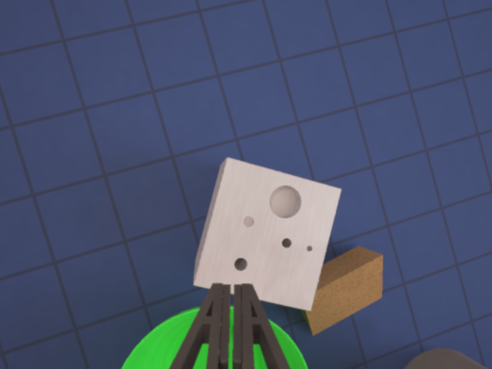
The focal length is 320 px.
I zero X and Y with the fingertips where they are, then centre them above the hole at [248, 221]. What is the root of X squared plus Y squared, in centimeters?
Roughly 2.4 cm.
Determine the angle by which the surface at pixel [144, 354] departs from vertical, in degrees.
Roughly 29°.
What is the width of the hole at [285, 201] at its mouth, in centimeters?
Roughly 2.3 cm.
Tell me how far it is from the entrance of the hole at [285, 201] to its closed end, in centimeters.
Roughly 1.4 cm.
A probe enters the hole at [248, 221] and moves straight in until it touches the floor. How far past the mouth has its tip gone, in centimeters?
Roughly 0.3 cm.
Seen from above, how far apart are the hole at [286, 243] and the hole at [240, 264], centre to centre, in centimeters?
Roughly 3.4 cm.
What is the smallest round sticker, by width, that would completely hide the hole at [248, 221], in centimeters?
Roughly 0.7 cm.
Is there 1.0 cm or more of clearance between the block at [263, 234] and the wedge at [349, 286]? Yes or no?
No.
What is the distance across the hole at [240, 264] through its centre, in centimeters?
Roughly 0.9 cm.
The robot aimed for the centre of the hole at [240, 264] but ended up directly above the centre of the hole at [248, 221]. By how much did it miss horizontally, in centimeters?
Roughly 2.9 cm.
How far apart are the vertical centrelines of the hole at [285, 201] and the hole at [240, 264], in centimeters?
Roughly 5.2 cm.
